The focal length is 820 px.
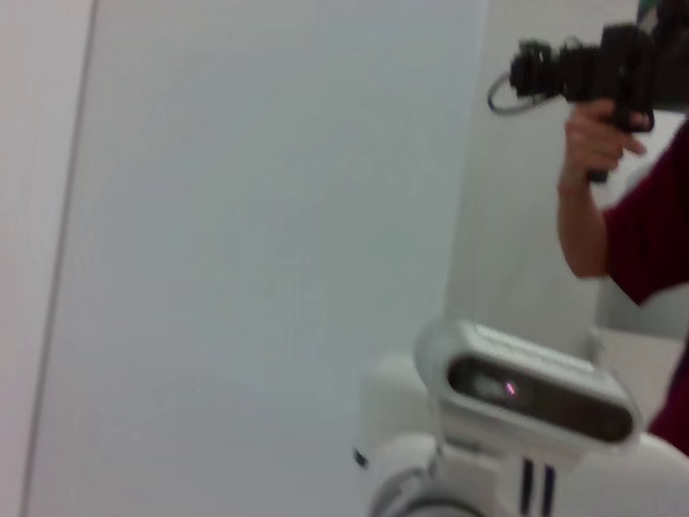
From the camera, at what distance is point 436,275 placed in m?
0.82

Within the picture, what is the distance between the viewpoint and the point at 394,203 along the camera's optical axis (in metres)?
0.82

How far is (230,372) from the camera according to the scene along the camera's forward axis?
2.661 ft

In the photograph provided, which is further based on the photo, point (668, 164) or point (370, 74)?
point (668, 164)

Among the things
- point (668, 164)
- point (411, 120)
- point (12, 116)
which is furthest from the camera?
point (668, 164)

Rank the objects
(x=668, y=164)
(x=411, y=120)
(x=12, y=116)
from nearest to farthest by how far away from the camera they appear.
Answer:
1. (x=12, y=116)
2. (x=411, y=120)
3. (x=668, y=164)

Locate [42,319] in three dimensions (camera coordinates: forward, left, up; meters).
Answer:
(0.791, 0.288, -0.059)

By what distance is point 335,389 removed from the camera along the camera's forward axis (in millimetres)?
812

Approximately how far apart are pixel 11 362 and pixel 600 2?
159.0 cm

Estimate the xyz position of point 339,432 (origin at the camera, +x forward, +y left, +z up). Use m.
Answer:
(0.810, 0.005, -0.173)

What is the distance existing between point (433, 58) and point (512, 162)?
1113 mm

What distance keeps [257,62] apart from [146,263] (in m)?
0.23

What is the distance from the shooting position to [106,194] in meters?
0.82

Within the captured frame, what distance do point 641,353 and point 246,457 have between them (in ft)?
3.81

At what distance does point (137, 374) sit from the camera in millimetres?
809

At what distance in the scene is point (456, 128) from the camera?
2.705 feet

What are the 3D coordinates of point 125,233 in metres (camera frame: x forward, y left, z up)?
(0.816, 0.216, 0.025)

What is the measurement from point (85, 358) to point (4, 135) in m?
0.23

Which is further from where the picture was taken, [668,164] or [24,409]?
[668,164]

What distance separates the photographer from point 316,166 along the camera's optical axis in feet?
2.69

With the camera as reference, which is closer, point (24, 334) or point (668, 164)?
point (24, 334)

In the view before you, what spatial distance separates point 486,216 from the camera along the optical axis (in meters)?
1.89

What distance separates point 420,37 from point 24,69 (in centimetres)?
37.4
